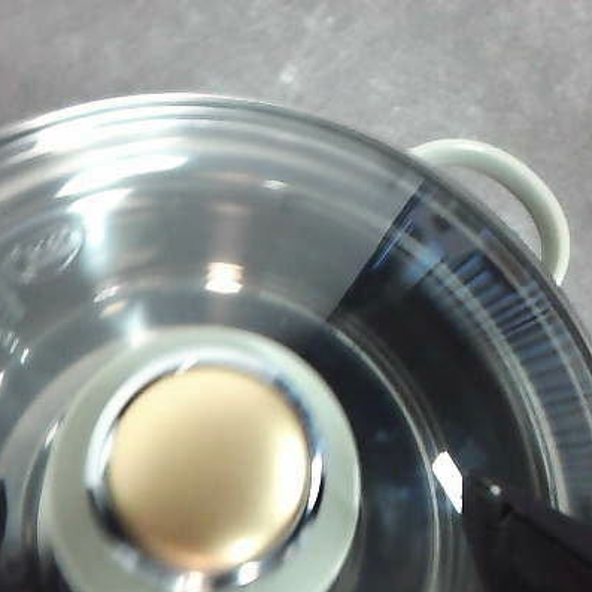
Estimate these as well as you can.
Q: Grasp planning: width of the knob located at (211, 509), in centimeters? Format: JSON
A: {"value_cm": 3.9}
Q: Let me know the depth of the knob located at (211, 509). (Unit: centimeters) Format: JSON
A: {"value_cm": 12.5}
